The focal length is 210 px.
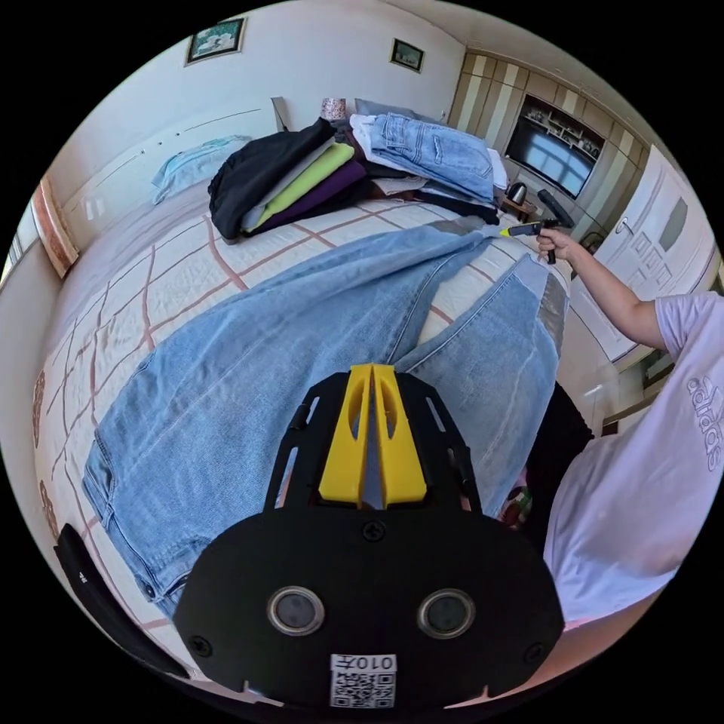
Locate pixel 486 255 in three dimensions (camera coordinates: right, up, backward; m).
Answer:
(0.313, 0.289, -0.442)

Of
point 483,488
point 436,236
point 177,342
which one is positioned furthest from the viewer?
point 436,236

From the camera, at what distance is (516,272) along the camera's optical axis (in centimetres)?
41.9

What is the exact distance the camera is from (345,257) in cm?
35.0

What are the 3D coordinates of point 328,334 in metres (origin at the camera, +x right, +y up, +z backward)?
(-0.047, 0.045, -0.276)

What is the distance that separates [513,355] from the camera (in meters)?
0.293

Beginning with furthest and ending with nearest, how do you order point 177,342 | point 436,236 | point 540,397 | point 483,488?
1. point 436,236
2. point 540,397
3. point 177,342
4. point 483,488

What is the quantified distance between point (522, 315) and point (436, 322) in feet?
0.702

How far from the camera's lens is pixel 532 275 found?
1.409 ft

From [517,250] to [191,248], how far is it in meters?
0.937

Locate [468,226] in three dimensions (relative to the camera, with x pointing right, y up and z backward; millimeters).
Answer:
(321, 432, -512)

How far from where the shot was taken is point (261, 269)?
0.345m

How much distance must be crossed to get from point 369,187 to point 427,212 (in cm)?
19.6

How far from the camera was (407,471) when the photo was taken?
67 mm

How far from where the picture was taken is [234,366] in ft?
0.789

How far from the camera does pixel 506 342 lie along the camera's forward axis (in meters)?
0.303

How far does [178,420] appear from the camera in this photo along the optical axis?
189mm

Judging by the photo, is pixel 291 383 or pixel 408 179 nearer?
pixel 291 383

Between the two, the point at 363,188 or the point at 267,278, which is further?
the point at 363,188

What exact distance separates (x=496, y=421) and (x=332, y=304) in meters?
0.280

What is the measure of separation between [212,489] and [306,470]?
0.186 meters

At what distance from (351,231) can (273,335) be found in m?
0.325

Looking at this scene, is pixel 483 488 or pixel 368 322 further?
pixel 368 322
